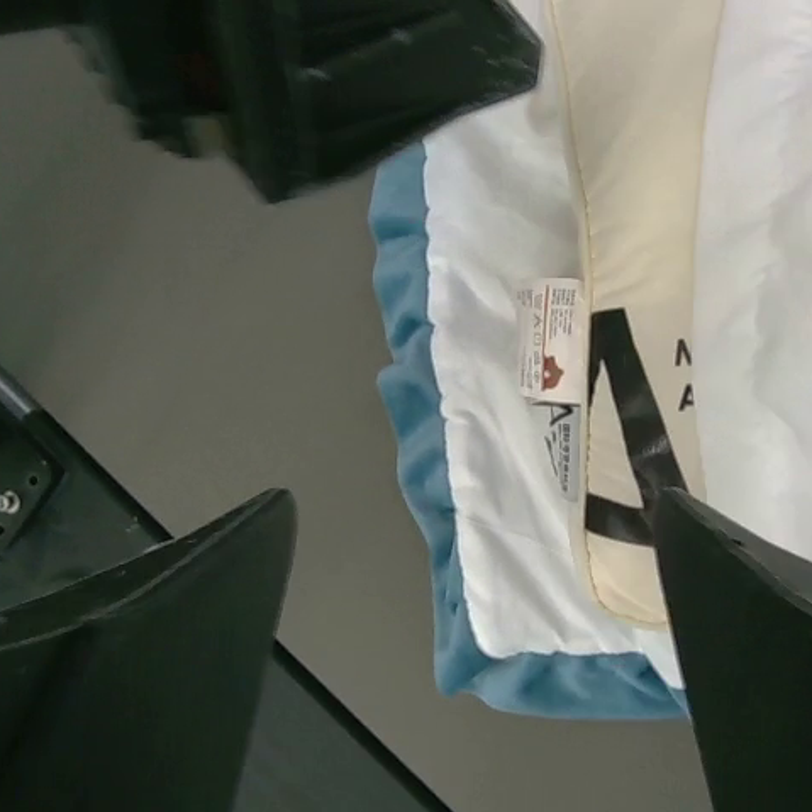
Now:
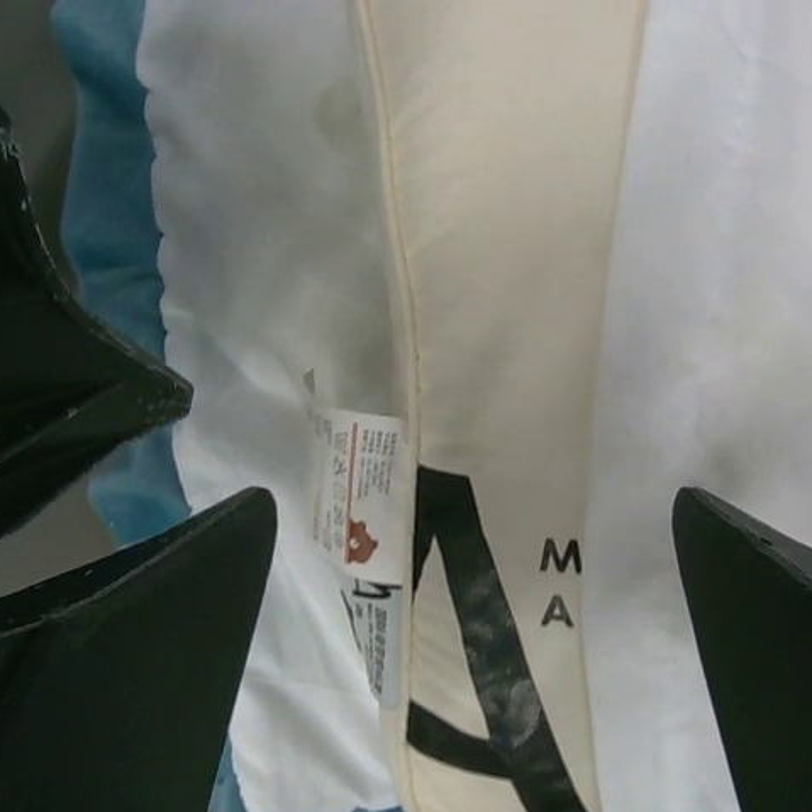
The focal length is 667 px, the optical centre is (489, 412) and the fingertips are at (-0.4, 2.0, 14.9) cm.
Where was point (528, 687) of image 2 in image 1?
[670, 460]
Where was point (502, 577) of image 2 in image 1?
[649, 378]
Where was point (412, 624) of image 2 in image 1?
[588, 432]
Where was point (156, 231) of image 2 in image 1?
[425, 206]
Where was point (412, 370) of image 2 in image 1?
[586, 245]
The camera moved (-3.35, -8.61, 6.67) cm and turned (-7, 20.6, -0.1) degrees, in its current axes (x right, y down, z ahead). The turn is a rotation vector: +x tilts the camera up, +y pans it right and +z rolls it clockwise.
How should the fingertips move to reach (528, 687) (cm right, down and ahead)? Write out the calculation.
Same point in image 1: (670, 460)
Lens distortion: small
With the camera's turn undone = (670, 460) rotated by (7, -20.6, 0.1) degrees = (425, 377)
Parallax in y = 377 - 687 = -310 px
Pixels from centre = 377 - 412 = -35 px
Depth = (focal length * move down - pixels from centre * move ahead) / parallax = (667 * (-8.61) - (-35) * 6.67) / (-310) = (-5742.87 - (-233.45)) / (-310) = -5509.42 / (-310) = 17.8 cm
Right of the camera = (x - centre x) * depth / focal length = (528 - 489) * 17.8 / 667 = 1.0 cm
Down from the camera = (y - centre y) * depth / focal length = (687 - 412) * 17.8 / 667 = 7.3 cm
From the fingertips = (right, down, depth) - fingertips = (1.0, 7.3, 17.8) - (-0.4, 2.0, 14.9) = (1.4, 5.3, 2.9) cm
Between the fingers? no
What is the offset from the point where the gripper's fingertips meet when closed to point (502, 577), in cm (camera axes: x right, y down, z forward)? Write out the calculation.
Same point in image 1: (649, 378)
Lens distortion: small
With the camera's turn undone = (649, 378) rotated by (7, -20.6, 0.1) degrees = (406, 296)
Parallax in y = 296 - 577 = -281 px
Pixels from centre = 296 - 412 = -116 px
Depth = (focal length * move down - pixels from centre * move ahead) / parallax = (667 * (-8.61) - (-116) * 6.67) / (-281) = (-5742.87 - (-773.72)) / (-281) = -4969.15 / (-281) = 17.7 cm
Right of the camera = (x - centre x) * depth / focal length = (502 - 489) * 17.7 / 667 = 0.3 cm
Down from the camera = (y - centre y) * depth / focal length = (577 - 412) * 17.7 / 667 = 4.4 cm
From the fingertips = (right, down, depth) - fingertips = (0.3, 4.4, 17.7) - (-0.4, 2.0, 14.9) = (0.7, 2.4, 2.8) cm
Between the fingers? no
